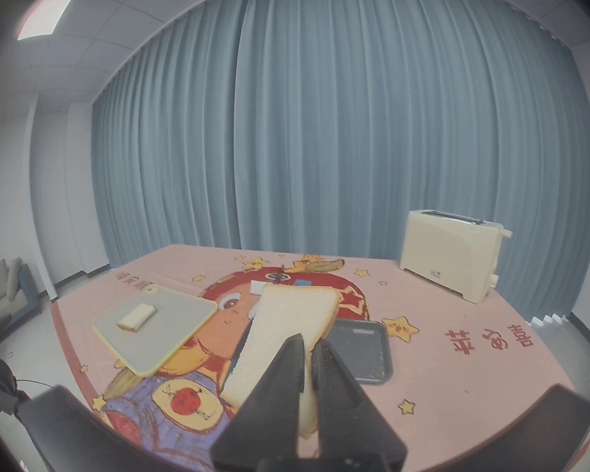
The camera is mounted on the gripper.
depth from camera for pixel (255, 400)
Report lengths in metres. Approximately 0.045 metres.
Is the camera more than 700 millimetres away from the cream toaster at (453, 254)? no
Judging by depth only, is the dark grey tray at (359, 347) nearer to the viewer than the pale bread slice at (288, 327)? no
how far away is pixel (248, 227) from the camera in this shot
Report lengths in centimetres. About 118.2 centimetres.
